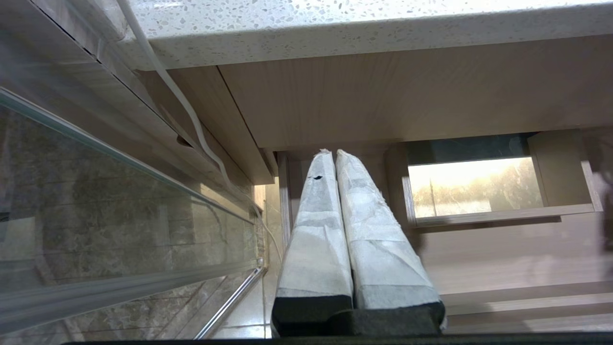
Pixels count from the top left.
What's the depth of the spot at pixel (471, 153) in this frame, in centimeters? 85.4 cm
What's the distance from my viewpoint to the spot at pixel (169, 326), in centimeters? 94.6 cm
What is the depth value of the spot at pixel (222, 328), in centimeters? 96.2 cm
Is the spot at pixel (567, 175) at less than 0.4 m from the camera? no
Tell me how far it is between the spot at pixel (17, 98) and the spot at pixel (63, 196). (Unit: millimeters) 74 mm
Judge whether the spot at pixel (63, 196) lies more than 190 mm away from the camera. yes
